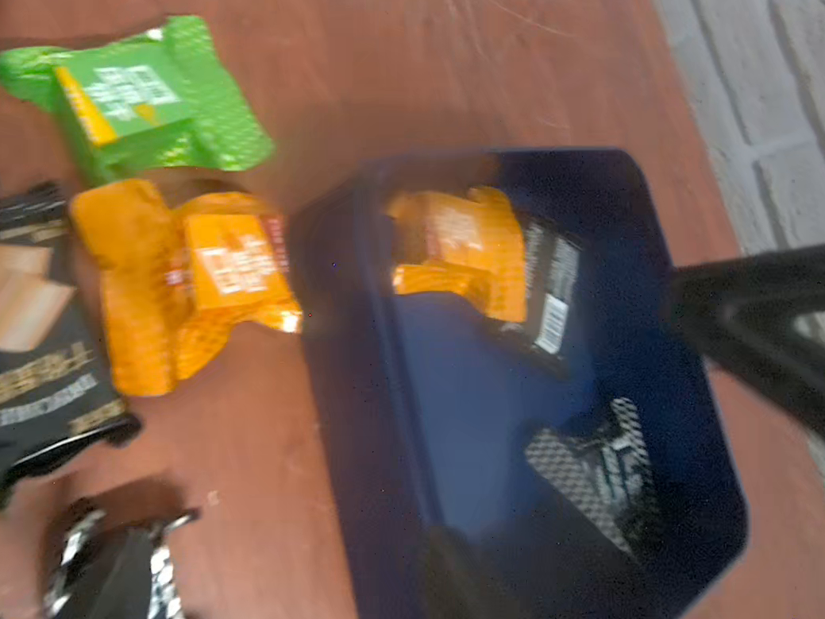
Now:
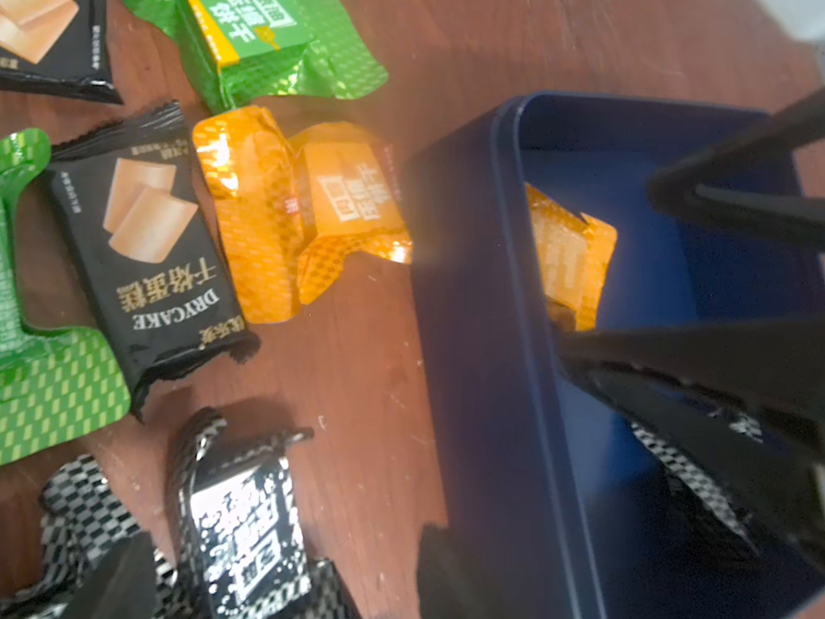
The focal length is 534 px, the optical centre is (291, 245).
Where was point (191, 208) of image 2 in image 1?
[67, 291]
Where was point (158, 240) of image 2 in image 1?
[28, 327]
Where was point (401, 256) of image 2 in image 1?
[291, 325]
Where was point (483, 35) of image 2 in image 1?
[377, 98]
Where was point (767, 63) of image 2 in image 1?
[646, 112]
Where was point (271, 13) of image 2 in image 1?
[152, 90]
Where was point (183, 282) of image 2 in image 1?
[55, 369]
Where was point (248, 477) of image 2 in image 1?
hidden
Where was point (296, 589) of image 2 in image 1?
out of view
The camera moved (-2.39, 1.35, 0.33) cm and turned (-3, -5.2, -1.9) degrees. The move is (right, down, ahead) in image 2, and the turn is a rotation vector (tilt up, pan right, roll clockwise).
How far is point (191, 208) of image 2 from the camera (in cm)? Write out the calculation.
Same point in image 1: (67, 291)
Lens distortion: small
With the camera's turn undone = (67, 291) rotated by (3, 5.2, 1.9) degrees = (122, 255)
Shift in x = 122 - 191 = -69 px
Pixels from centre = 122 - 291 = -169 px
Depth = (focal length * move right - pixels from centre * move ahead) / shift = (534 * (-2.39) - (-169) * 0.33) / (-69) = (-1276.26 - (-55.77)) / (-69) = -1220.49 / (-69) = 17.7 cm
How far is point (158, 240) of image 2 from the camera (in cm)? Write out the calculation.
Same point in image 1: (28, 327)
Lens distortion: small
With the camera's turn undone = (28, 327) rotated by (3, 5.2, 1.9) degrees = (85, 288)
Shift in x = 85 - 158 = -73 px
Pixels from centre = 85 - 291 = -206 px
Depth = (focal length * move right - pixels from centre * move ahead) / shift = (534 * (-2.39) - (-206) * 0.33) / (-73) = (-1276.26 - (-67.98)) / (-73) = -1208.28 / (-73) = 16.6 cm
